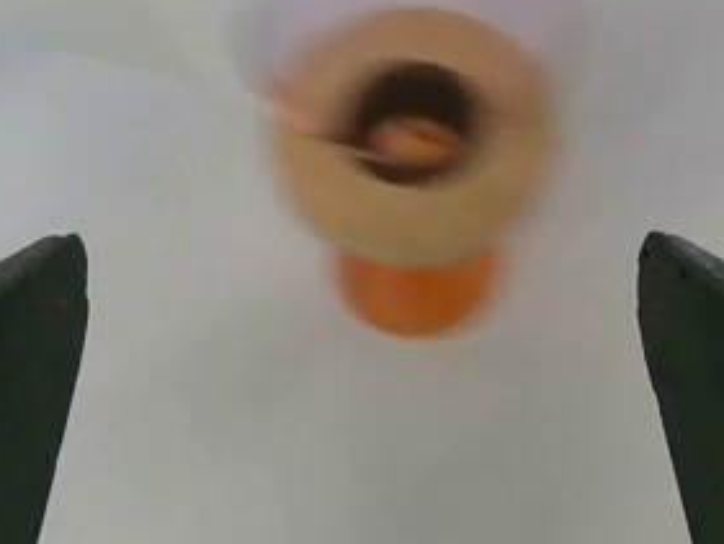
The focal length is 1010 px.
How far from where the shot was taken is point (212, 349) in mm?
525

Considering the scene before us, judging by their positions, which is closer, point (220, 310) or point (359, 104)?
point (359, 104)

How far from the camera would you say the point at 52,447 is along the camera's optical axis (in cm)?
13.8

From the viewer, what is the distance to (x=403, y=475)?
1.621 ft

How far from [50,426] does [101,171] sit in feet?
1.492

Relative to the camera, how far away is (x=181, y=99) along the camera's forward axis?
588mm

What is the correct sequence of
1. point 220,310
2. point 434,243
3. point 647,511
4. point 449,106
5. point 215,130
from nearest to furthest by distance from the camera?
point 434,243
point 449,106
point 647,511
point 220,310
point 215,130

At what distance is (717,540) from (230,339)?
0.420m

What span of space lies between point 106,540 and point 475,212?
24.0cm

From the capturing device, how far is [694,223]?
21.19 inches

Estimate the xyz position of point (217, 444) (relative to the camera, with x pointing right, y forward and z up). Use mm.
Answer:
(-70, 505, -82)

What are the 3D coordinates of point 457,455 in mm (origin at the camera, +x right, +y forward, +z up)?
(46, 497, -86)

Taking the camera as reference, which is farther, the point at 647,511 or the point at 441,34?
the point at 647,511

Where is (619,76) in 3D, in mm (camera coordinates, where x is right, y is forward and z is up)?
(151, 579, 114)

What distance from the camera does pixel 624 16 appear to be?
596 mm

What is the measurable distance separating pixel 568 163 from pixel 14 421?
468 millimetres

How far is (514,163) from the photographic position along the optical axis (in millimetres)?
401

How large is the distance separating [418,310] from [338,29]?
0.146 metres

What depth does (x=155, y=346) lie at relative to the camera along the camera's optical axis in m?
0.527

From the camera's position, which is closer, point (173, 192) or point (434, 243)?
point (434, 243)

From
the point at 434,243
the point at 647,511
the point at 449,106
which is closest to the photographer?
the point at 434,243

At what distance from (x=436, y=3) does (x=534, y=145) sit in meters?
0.081

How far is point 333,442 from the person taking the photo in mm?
502
